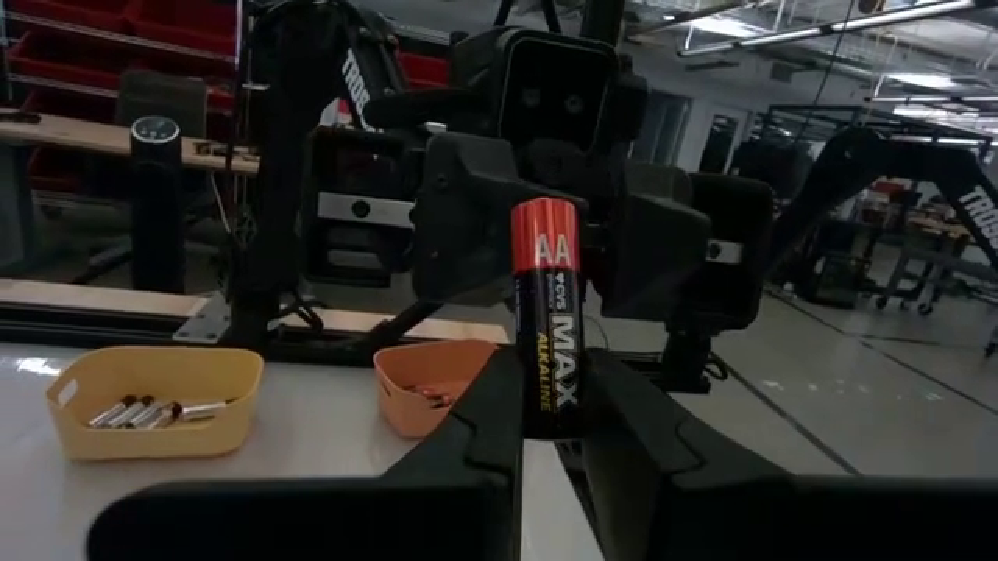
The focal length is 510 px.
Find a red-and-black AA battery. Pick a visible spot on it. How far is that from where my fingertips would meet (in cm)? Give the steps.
Where the fingertips would meet: pixel (549, 373), depth ≈ 11.0 cm
Red-and-black AA battery: pixel (543, 318), depth ≈ 10.4 cm
Ahead = object depth − fingertip depth = 10.4 − 11.0 = -0.6 cm
Right of the fingertips ≈ -0.2 cm
Down from the fingertips ≈ -1.2 cm
Distance = √(ahead² + right² + down²) = √((-0.6)² + (-0.2)² + (-1.2)²) = 1.4 cm
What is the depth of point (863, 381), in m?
3.234
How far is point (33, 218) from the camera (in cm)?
277.8
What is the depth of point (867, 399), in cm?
297.0
